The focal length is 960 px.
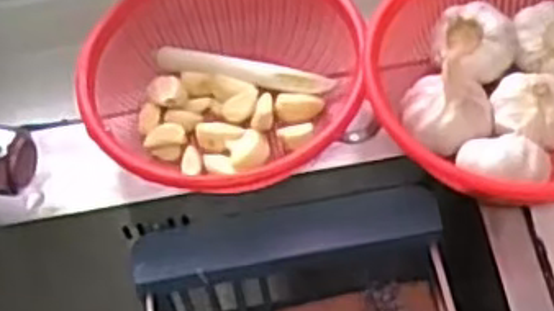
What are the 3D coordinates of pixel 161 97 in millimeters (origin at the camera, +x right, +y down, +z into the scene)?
(-71, -36, 588)

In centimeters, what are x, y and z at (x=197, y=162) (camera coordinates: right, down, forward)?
(-4.8, 0.4, 57.6)

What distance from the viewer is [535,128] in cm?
54.3

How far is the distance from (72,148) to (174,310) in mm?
124

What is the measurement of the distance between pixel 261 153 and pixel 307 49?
3.25 inches

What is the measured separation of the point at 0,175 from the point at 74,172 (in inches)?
3.05

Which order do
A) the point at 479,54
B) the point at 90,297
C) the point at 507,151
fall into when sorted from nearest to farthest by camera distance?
the point at 507,151, the point at 479,54, the point at 90,297

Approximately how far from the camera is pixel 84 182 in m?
0.609

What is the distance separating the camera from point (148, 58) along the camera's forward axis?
615 millimetres

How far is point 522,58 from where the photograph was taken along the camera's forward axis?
22.64 inches

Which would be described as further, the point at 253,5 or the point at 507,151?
the point at 253,5

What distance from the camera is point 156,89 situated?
59.1 centimetres

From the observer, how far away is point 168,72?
610 mm

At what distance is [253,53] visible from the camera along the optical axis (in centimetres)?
62.5

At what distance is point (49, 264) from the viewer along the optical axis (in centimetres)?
72.4

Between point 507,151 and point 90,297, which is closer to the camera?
point 507,151

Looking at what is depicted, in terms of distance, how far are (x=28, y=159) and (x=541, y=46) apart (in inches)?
12.16

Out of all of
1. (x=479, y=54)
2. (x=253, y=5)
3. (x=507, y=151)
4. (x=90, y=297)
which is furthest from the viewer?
(x=90, y=297)

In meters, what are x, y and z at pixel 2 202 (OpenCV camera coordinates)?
(-0.166, 0.028, 0.580)

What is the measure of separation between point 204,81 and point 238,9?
0.188ft

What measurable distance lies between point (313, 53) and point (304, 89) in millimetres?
33

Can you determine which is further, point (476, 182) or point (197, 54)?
point (197, 54)

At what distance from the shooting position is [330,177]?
1.925 feet
